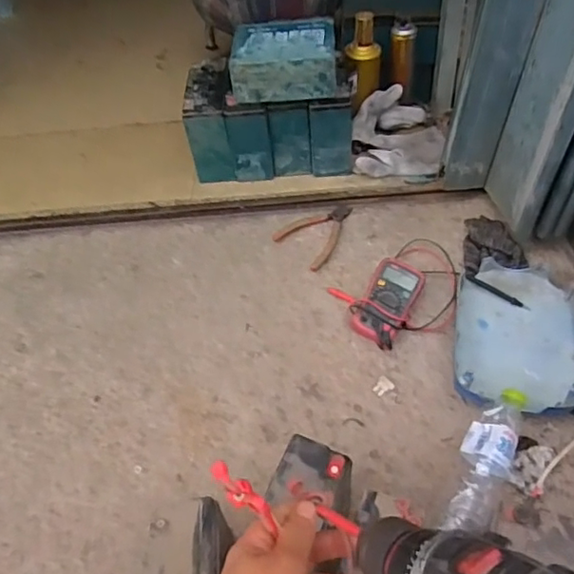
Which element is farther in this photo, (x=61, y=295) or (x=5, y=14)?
(x=5, y=14)

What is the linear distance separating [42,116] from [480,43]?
1.044m

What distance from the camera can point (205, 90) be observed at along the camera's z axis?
1068mm

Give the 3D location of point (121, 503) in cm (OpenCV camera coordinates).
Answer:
(-23.1, 30.1, 80.4)

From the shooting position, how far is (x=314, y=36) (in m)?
1.001

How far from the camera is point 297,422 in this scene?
0.844 m

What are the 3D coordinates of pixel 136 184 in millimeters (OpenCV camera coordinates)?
(-308, -209, 1179)

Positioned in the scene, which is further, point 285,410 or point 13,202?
point 13,202

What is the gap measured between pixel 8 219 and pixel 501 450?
0.978m

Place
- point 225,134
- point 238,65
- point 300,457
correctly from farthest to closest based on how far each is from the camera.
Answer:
point 225,134
point 238,65
point 300,457

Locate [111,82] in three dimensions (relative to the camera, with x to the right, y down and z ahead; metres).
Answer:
(-0.459, -0.536, 1.512)

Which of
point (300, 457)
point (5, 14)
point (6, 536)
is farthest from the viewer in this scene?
point (5, 14)

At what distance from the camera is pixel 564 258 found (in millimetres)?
966

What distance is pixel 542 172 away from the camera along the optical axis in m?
0.849

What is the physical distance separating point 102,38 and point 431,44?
3.284ft

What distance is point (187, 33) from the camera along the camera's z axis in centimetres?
162.3

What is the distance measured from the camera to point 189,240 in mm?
1062

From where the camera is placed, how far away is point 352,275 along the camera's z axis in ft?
3.238

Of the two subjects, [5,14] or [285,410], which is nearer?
[285,410]

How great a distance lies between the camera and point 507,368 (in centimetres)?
86.6

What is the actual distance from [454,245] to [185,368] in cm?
49.5

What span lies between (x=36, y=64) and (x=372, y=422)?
4.551ft

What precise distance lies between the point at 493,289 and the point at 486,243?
7.9 cm
